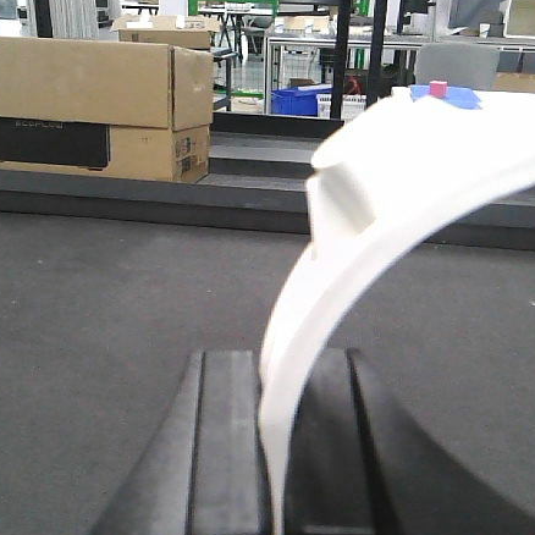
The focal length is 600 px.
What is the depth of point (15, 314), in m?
0.765
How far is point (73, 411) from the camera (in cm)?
59.7
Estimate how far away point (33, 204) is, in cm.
106.1
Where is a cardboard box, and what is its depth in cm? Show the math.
Position in the image: (112, 109)
Edges: (51, 171), (59, 40)
Size in the image = √((59 − 51)² + (171 − 40)²) = 131 px
Actual size ≈ 22.3 cm
Depth = focal length × actual size / size in the image = 600 × 22.3 / 131 = 102.1 cm
